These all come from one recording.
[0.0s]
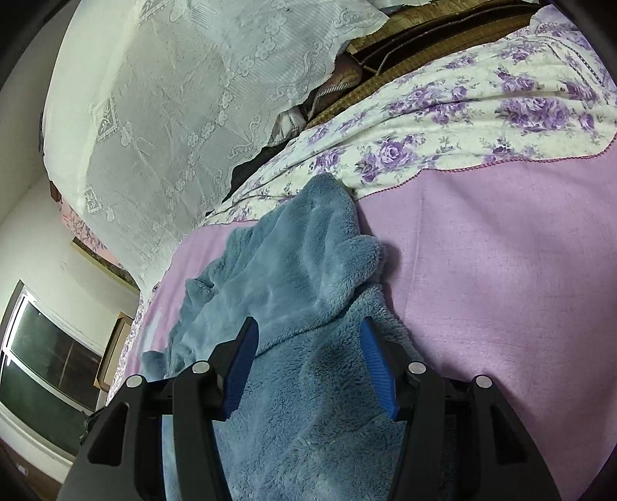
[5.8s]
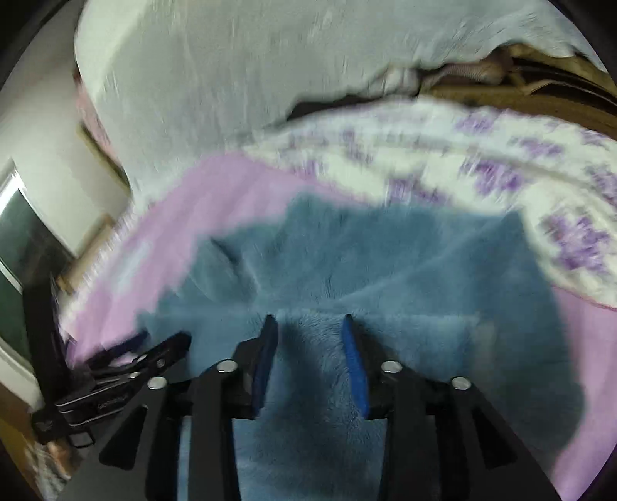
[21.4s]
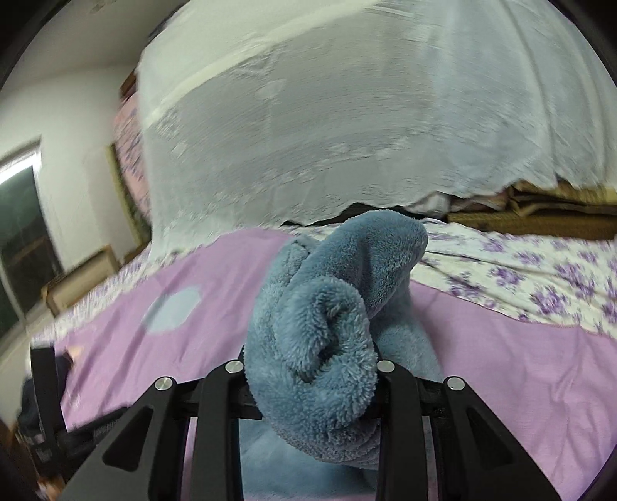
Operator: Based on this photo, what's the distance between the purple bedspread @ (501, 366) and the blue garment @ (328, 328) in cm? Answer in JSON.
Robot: {"result_cm": 25.0}
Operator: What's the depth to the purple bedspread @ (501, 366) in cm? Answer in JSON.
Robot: {"result_cm": 18.1}
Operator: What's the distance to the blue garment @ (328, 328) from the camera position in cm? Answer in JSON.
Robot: {"result_cm": 7.5}
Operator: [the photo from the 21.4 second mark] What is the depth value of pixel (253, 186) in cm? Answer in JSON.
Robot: {"result_cm": 72.9}
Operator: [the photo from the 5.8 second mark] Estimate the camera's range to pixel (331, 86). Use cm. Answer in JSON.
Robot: {"result_cm": 38.2}
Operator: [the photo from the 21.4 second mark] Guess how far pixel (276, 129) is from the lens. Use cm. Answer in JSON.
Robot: {"result_cm": 60.7}
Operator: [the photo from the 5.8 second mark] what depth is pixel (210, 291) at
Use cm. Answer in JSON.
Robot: {"result_cm": 20.9}
